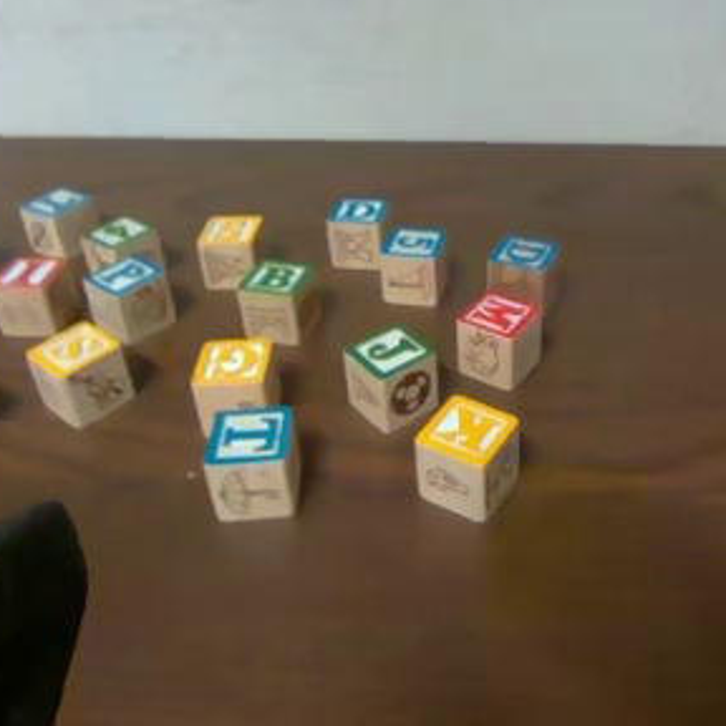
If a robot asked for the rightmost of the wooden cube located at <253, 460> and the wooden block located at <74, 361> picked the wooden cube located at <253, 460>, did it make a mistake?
no

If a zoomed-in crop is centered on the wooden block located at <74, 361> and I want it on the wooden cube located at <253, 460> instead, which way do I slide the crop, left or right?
right

